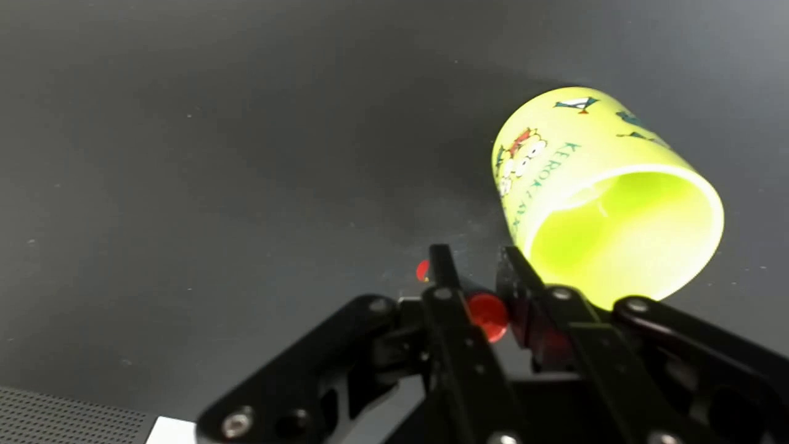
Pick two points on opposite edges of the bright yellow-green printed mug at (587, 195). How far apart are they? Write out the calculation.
Real size ≈ 12.7 cm
Edges: (506, 121), (684, 284)
Size in pixels = √((684 - 506)² + (284 - 121)²) = 241 px
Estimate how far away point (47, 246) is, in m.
0.34
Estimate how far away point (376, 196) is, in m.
0.31
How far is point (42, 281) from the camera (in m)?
0.36
